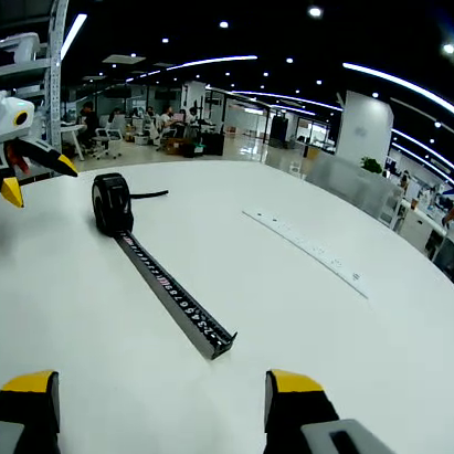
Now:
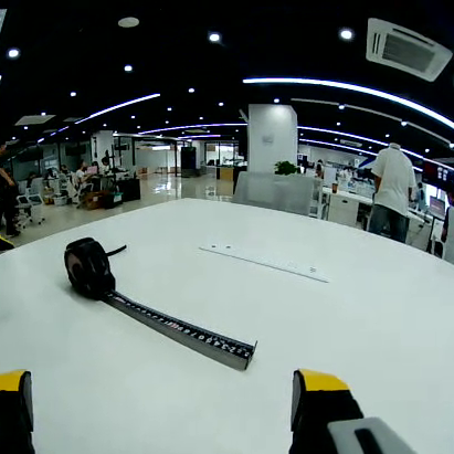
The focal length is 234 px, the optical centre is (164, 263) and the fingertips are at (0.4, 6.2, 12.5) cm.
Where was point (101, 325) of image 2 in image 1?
[100, 261]
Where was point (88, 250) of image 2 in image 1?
[110, 184]
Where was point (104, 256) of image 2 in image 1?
[125, 194]
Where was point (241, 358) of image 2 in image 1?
[211, 345]
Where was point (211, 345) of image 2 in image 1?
[189, 317]
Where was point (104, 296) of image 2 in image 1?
[116, 234]
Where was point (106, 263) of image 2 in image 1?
[125, 201]
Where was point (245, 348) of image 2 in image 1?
[222, 335]
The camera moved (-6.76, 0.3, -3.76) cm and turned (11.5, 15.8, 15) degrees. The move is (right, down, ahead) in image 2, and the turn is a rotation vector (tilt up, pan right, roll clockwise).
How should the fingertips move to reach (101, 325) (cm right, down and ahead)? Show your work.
In image 1: (100, 261)
Lens distortion: small
With the camera's turn undone = (100, 261) rotated by (-11.5, -15.8, -15) degrees = (29, 340)
Parallax in x = 29 − 101 = -72 px
Pixels from centre = 29 − 164 = -135 px
Depth = (focal length × move right − pixels from centre × move ahead) ÷ parallax = (234 × (-6.76) − (-135) × (-3.76)) ÷ (-72) = (-1581.84 − 507.6) ÷ (-72) = -2089.44 ÷ (-72) = 29.0 cm
Right of the camera ≈ -8.2 cm
Down from the camera ≈ 8.0 cm
Offset = (right, down, depth) − fingertips = (-8.2, 8.0, 29.0) − (0.4, 6.2, 12.5) = (-8.6, 1.8, 16.5) cm
Between the fingers? no
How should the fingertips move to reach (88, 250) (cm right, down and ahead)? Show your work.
In image 1: (110, 184)
Lens distortion: small
With the camera's turn undone = (110, 184) rotated by (-11.5, -15.8, -15) degrees = (25, 254)
Parallax in x = 25 − 88 = -63 px
Pixels from centre = 25 − 164 = -139 px
Depth = (focal length × move right − pixels from centre × move ahead) ÷ parallax = (234 × (-6.76) − (-139) × (-3.76)) ÷ (-63) = (-1581.84 − 522.64) ÷ (-63) = -2104.48 ÷ (-63) = 33.4 cm
Right of the camera ≈ -11.1 cm
Down from the camera ≈ -2.0 cm
Offset = (right, down, depth) − fingertips = (-11.1, -2.0, 33.4) − (0.4, 6.2, 12.5) = (-11.5, -8.2, 20.9) cm
Between the fingers? no
